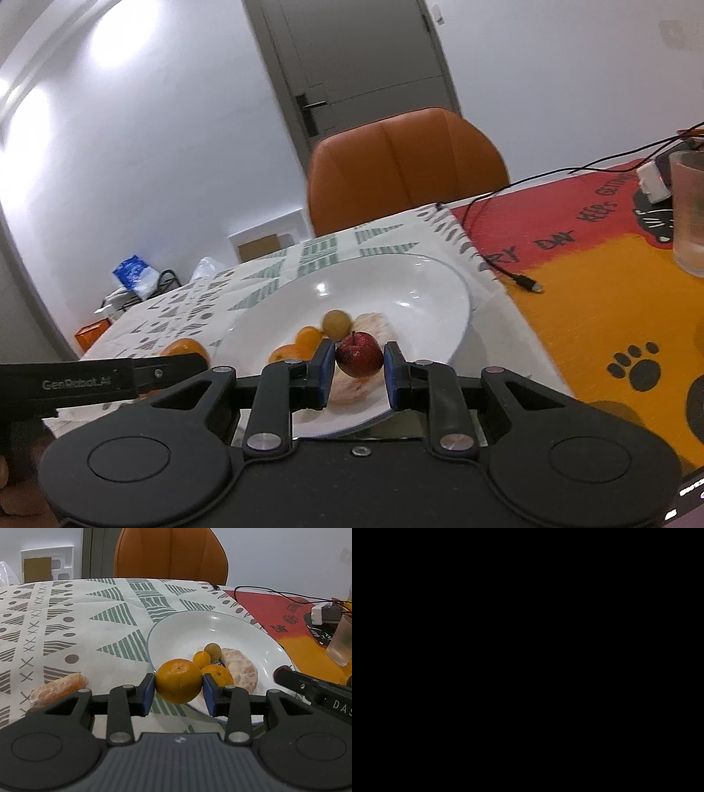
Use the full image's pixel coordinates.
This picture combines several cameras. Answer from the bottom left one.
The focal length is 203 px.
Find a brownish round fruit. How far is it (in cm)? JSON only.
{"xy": [213, 651], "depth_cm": 26.6}
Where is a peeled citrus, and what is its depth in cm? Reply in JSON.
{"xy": [239, 669], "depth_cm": 25.3}
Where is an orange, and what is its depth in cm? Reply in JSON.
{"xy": [179, 682], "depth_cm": 13.7}
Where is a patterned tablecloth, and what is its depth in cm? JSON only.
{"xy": [46, 622], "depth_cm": 26.9}
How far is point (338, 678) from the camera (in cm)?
31.9
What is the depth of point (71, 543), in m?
1.291
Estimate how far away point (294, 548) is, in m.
0.773
